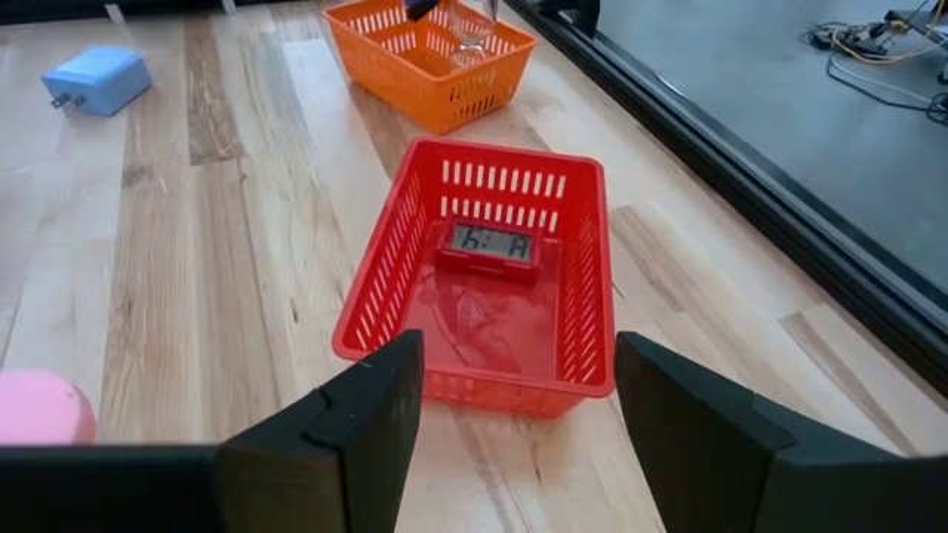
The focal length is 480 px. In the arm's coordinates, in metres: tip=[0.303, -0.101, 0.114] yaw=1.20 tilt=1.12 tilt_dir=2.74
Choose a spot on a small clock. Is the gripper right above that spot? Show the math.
Small clock: pixel (492, 249)
Spot straight below the gripper: (482, 520)
Error right in the picture ≈ 0.006 m
Error up in the picture ≈ 0.145 m
Picture right, in the arm's axes = (cos(yaw), sin(yaw)) = (cos(1.20), sin(1.20)) = (0.362, 0.932)
Picture up, in the arm's axes = (-sin(yaw), cos(yaw)) = (-0.932, 0.362)
Move = error right × picture right + error up × picture up = 0.006 × (0.362, 0.932) + 0.145 × (-0.932, 0.362) = (-0.133, 0.058) m
New position = tip + move = (0.303, -0.101) + (-0.133, 0.058) = (0.170, -0.043) m
Distance to move = √((-0.133)² + 0.058²) = 0.145 m
Lined up (within 0.02 m)? 0.145 ≥ 0.02, so no
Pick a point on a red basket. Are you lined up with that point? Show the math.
Red basket: pixel (519, 335)
Spot straight below the gripper: (482, 520)
Error right in the picture ≈ 0.020 m
Error up in the picture ≈ 0.094 m
Picture right, in the arm's axes = (cos(yaw), sin(yaw)) = (cos(1.20), sin(1.20)) = (0.362, 0.932)
Picture up, in the arm's axes = (-sin(yaw), cos(yaw)) = (-0.932, 0.362)
Move = error right × picture right + error up × picture up = 0.020 × (0.362, 0.932) + 0.094 × (-0.932, 0.362) = (-0.080, 0.053) m
New position = tip + move = (0.303, -0.101) + (-0.080, 0.053) = (0.223, -0.048) m
Distance to move = √((-0.080)² + 0.053²) = 0.096 m
Lined up (within 0.02 m)? 0.096 ≥ 0.02, so no
